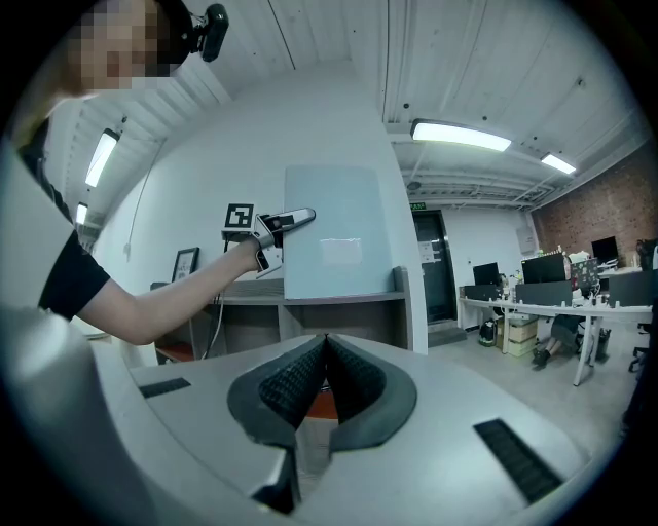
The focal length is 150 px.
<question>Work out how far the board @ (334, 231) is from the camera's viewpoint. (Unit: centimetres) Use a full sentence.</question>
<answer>Seen from the camera, the board @ (334, 231) lies at a depth of 33.6 centimetres.</answer>
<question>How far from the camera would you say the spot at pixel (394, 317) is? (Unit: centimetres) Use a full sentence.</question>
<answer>From the viewpoint of this photo, the spot at pixel (394, 317) is 36.3 centimetres away.</answer>
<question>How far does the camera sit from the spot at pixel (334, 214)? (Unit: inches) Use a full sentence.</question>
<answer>The spot at pixel (334, 214) has a depth from the camera of 13.4 inches.</answer>
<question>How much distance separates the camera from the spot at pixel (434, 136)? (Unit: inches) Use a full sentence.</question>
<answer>The camera is separated from the spot at pixel (434, 136) by 39.0 inches.</answer>
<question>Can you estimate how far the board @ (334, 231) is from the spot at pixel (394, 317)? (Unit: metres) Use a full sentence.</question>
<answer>The segment joining the spot at pixel (394, 317) and the board @ (334, 231) has a length of 0.260 metres.</answer>
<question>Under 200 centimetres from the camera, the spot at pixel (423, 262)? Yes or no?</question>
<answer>no</answer>
